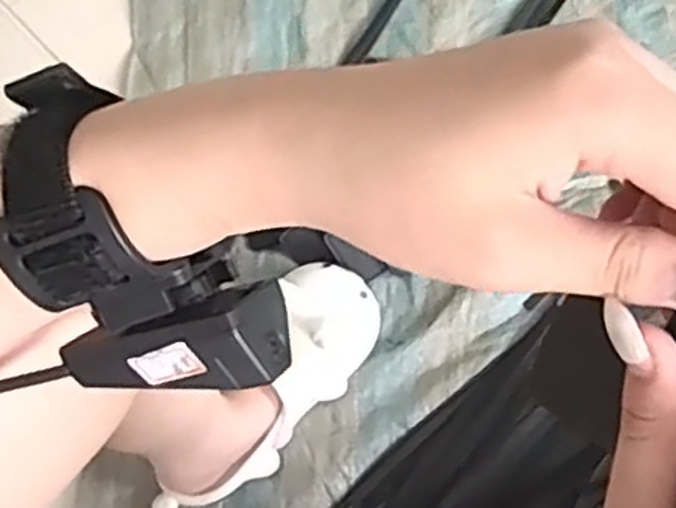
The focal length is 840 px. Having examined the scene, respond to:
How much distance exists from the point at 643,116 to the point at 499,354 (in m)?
0.626

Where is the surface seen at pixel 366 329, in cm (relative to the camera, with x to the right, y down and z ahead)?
(2.7, 7.0, 76.0)

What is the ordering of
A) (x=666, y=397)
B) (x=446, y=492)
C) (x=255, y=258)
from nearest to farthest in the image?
(x=666, y=397)
(x=446, y=492)
(x=255, y=258)

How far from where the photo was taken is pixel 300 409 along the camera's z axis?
0.742 m

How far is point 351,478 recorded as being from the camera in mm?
749

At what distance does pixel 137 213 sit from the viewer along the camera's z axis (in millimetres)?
227

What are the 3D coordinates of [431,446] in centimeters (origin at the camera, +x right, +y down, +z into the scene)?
(8.5, 17.6, 74.7)

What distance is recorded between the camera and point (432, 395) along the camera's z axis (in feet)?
2.527

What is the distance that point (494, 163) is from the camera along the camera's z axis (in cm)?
17.8

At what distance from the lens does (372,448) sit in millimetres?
763

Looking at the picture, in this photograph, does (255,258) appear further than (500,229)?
Yes

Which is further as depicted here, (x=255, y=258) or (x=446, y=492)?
(x=255, y=258)

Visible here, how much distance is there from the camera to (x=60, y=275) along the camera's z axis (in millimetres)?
237

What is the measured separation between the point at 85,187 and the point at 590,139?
0.429 ft

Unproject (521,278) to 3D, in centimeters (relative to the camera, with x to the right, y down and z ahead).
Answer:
(4.1, 0.6, 18.6)

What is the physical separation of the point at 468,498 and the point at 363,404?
0.435 ft

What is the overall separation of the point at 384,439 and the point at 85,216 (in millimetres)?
574

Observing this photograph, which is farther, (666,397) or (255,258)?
(255,258)

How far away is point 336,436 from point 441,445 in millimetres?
97

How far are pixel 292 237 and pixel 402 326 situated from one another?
0.137 meters

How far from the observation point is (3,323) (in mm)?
268

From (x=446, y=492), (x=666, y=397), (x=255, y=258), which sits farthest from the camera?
(x=255, y=258)

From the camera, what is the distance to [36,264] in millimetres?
236
